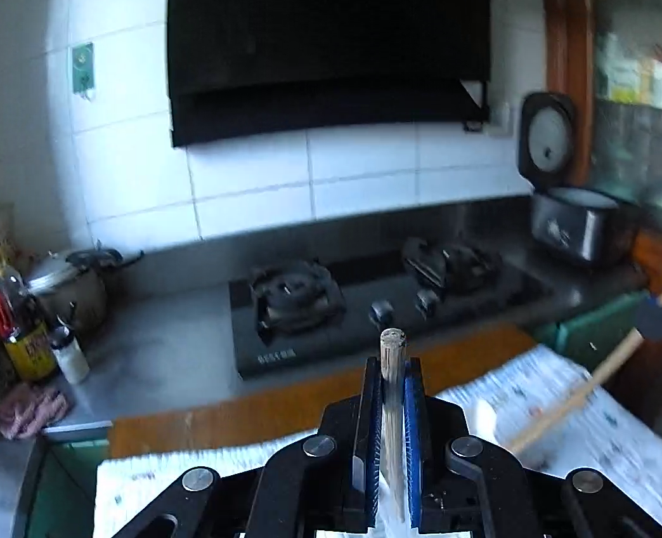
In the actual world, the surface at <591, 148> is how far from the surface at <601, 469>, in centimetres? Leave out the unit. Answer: 110.7
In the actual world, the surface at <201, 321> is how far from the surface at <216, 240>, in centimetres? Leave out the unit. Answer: 25.4
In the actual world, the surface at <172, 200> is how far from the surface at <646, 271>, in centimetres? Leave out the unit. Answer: 138.6
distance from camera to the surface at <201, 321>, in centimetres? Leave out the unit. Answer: 88.6
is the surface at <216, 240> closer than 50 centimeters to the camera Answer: No.
